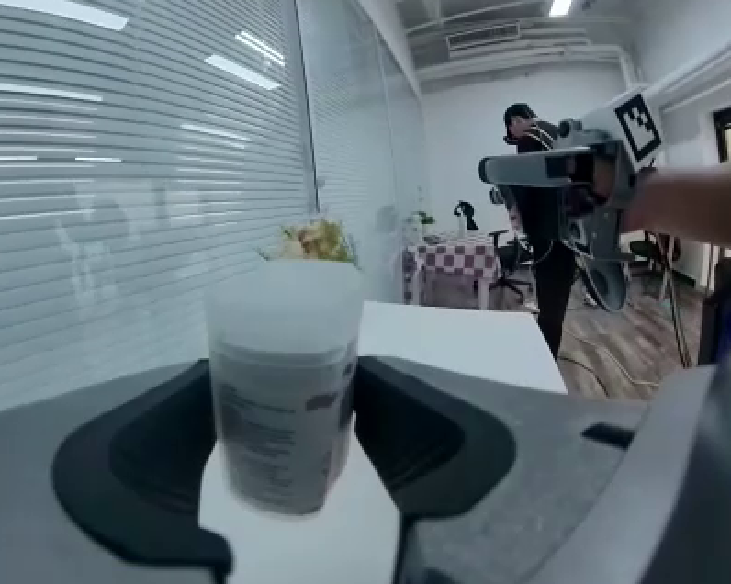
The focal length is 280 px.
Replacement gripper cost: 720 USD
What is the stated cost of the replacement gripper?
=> 720 USD
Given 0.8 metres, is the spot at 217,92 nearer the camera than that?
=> Yes
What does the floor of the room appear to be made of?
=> The floor appears to be made of wood or wood-look planks.
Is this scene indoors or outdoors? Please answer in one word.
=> Indoors
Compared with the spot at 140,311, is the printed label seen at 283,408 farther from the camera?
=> No
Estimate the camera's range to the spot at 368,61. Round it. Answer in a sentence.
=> From the lens, the spot at 368,61 is about 1.26 metres away.
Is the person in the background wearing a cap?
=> Yes, a dark cap.
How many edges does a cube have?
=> Twelve edges
